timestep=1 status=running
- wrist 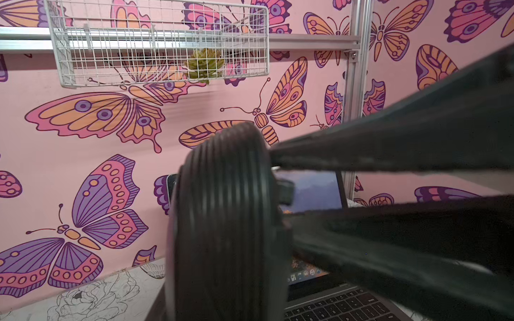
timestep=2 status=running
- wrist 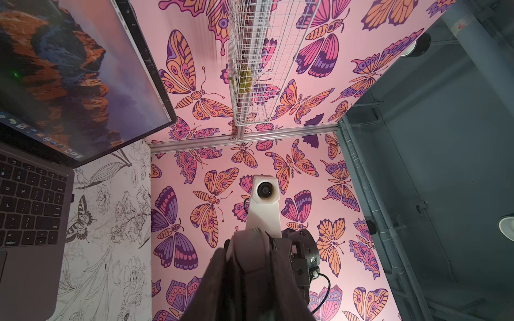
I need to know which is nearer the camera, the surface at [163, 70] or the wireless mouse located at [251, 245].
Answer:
The wireless mouse located at [251, 245]
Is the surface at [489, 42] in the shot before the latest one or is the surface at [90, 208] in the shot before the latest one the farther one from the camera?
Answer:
The surface at [489, 42] in the shot before the latest one
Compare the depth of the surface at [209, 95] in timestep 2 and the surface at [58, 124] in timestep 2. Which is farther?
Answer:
The surface at [209, 95] in timestep 2
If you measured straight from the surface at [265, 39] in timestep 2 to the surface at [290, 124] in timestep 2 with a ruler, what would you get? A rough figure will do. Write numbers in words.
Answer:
Forty-six centimetres
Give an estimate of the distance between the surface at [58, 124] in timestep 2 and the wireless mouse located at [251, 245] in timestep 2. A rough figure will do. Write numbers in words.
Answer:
Thirty-two centimetres
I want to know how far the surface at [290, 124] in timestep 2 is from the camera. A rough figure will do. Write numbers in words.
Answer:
Eighty-seven centimetres
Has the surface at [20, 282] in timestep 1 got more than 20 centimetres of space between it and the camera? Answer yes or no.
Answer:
Yes
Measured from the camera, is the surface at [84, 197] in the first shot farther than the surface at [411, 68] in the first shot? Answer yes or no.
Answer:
No
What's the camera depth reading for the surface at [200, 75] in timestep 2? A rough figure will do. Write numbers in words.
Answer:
Fifty-two centimetres
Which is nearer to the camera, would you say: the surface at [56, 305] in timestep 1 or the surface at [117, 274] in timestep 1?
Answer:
The surface at [56, 305] in timestep 1
